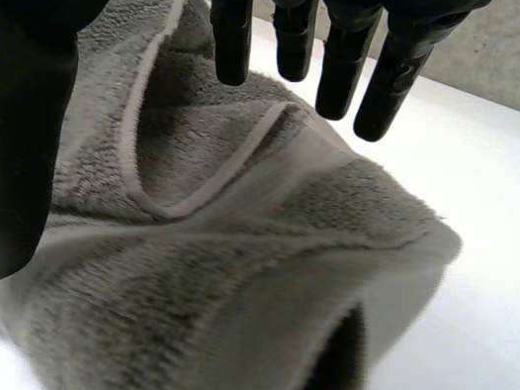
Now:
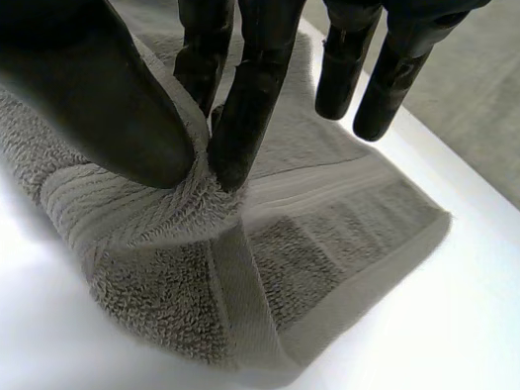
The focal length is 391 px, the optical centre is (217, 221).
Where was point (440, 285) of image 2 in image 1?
[483, 203]
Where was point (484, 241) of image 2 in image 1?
[488, 143]
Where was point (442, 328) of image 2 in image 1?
[510, 242]
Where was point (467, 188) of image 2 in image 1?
[443, 101]
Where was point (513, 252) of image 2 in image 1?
[515, 143]
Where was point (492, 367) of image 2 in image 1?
out of view
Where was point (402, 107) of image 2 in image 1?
hidden
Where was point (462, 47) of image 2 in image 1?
out of view
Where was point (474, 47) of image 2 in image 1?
out of view
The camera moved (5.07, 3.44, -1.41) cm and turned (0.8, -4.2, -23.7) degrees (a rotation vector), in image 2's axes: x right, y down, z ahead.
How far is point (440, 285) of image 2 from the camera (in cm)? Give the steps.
In image 1: (483, 203)
Lens distortion: small
Without the rotation = (483, 203) rotated by (-0.8, 4.2, 23.7) degrees = (509, 328)
Shift in x = 509 - 440 = 69 px
Pixels from centre = 509 - 217 = 292 px
Depth = (focal length · move right - pixels from centre · move ahead) / shift = (391 · 5.07 - 292 · (-1.41)) / 69 = (1982.37 - (-411.72)) / 69 = 2394.09 / 69 = 34.7 cm
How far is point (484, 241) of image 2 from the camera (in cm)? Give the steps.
In image 1: (488, 143)
Lens distortion: small
Without the rotation = (488, 143) rotated by (-0.8, 4.2, 23.7) degrees = (540, 272)
Shift in x = 540 - 484 = 56 px
Pixels from centre = 540 - 217 = 323 px
Depth = (focal length · move right - pixels from centre · move ahead) / shift = (391 · 5.07 - 323 · (-1.41)) / 56 = (1982.37 - (-455.43)) / 56 = 2437.8 / 56 = 43.5 cm
